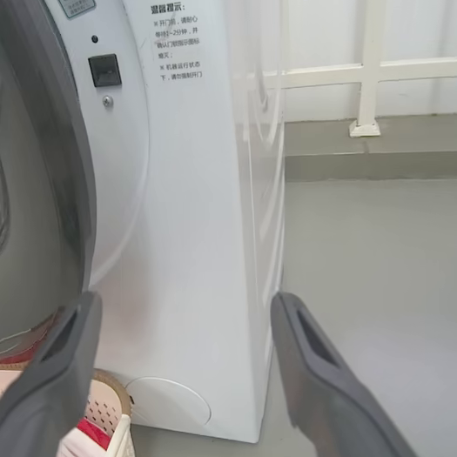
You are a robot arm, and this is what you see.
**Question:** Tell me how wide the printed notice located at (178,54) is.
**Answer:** 1.3 in

